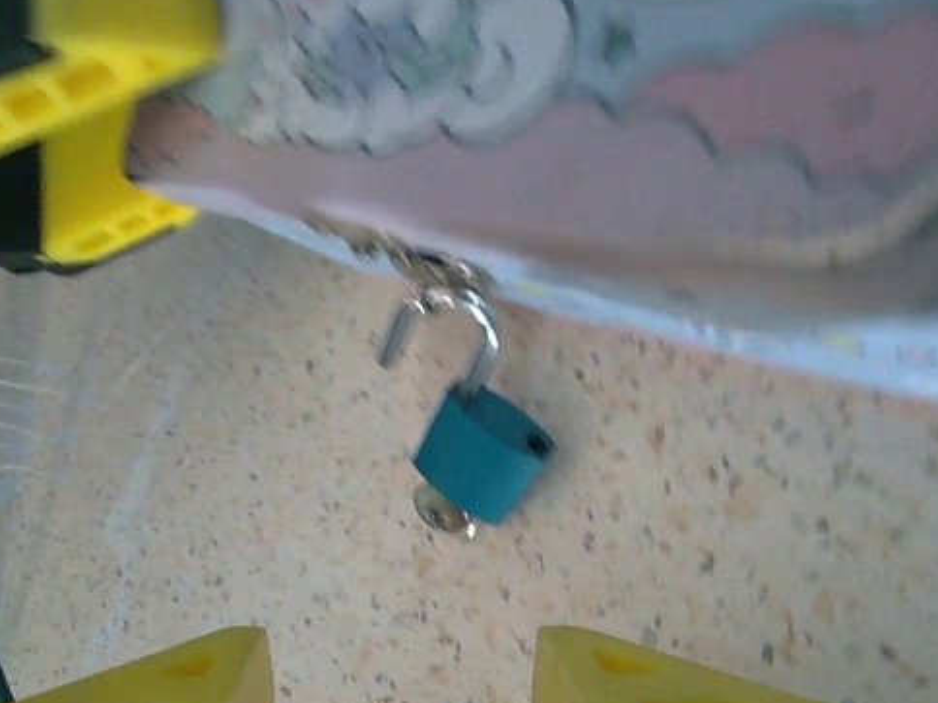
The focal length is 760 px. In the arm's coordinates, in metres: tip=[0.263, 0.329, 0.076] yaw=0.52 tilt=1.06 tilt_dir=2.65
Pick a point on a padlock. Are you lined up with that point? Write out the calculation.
Padlock: pixel (485, 452)
Spot straight below the gripper: (653, 668)
Gap right in the picture: about -0.018 m
Gap up in the picture: about 0.040 m
Picture right, in the arm's axes = (cos(yaw), sin(yaw)) = (cos(0.52), sin(0.52)) = (0.868, 0.497)
Picture up, in the arm's axes = (-sin(yaw), cos(yaw)) = (-0.497, 0.868)
Move = gap right * picture right + gap up * picture up = -0.018 * (0.868, 0.497) + 0.040 * (-0.497, 0.868) = (-0.036, 0.026) m
Target = tip + move = (0.263, 0.329) + (-0.036, 0.026) = (0.227, 0.355) m
Distance to move = sqrt((-0.036)^2 + 0.026^2) = 0.044 m
Lined up (within 0.02 m)? 0.044 >= 0.02, so no
